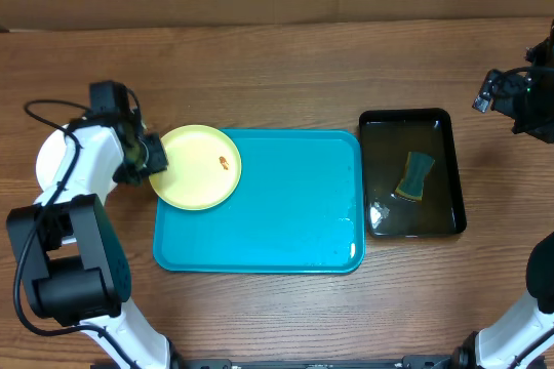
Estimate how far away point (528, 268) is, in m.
0.537
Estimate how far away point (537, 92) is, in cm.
65.6
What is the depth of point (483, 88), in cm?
73.9
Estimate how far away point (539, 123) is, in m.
0.719
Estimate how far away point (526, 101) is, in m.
0.683
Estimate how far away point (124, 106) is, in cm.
75.6
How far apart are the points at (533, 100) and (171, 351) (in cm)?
64.4
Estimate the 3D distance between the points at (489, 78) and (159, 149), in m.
0.567
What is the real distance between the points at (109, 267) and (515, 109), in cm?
61.6
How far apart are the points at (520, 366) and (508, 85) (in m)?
0.409
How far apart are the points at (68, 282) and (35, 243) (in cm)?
5.2
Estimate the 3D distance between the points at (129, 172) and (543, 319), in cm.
66.4
